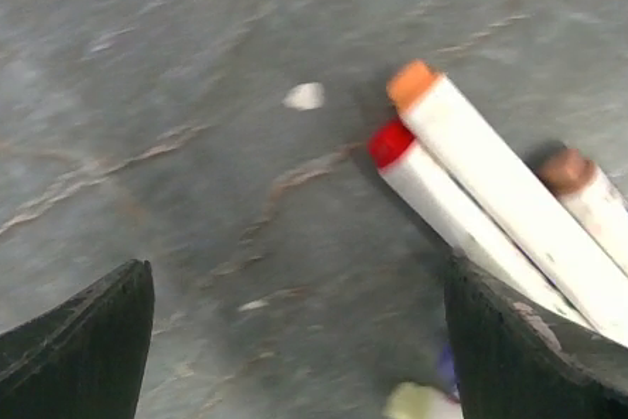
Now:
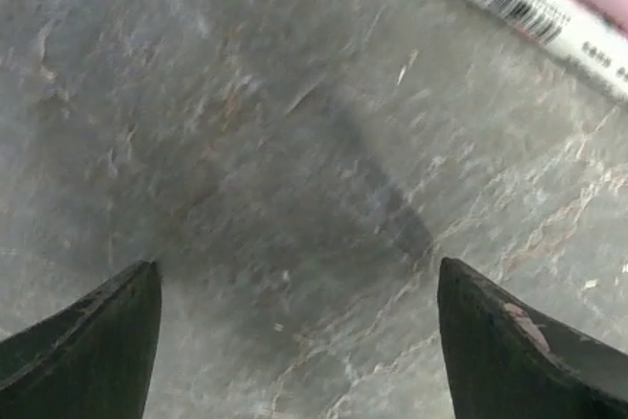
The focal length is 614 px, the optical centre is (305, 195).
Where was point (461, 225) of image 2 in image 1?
out of view
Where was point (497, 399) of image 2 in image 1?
on the gripper
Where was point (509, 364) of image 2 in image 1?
on the gripper
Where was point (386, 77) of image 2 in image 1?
out of view
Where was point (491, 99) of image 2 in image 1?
out of view
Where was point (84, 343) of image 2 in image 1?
on the gripper
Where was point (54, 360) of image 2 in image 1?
on the gripper
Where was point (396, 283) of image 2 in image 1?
out of view
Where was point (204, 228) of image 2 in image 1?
out of view
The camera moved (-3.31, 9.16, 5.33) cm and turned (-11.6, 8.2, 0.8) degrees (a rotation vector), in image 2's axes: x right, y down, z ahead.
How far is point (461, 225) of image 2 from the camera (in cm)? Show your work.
In image 1: out of view, so can't triangulate
Estimated depth ≈ 15.2 cm
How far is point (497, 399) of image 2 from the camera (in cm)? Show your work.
In image 1: it moves with the camera, so can't triangulate
Estimated depth ≈ 10.3 cm
